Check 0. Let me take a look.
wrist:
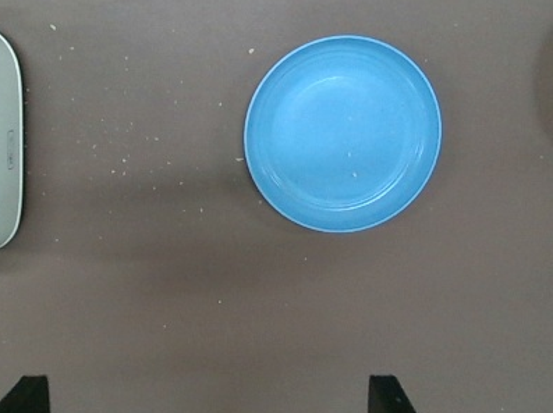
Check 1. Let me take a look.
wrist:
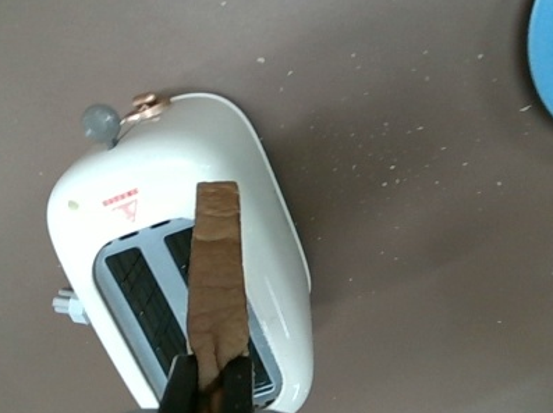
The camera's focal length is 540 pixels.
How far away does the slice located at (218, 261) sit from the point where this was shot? Depth: 17.7 cm.
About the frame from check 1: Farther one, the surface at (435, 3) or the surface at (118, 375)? The surface at (118, 375), by depth.
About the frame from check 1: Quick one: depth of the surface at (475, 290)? It's about 52.4 cm away.
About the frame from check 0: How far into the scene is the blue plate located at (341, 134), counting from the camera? Roughly 55.9 cm.
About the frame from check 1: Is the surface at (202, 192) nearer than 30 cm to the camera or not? yes
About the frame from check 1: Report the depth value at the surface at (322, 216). Approximately 49.8 cm.
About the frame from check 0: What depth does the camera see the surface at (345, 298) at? The surface at (345, 298) sits about 61.5 cm away.
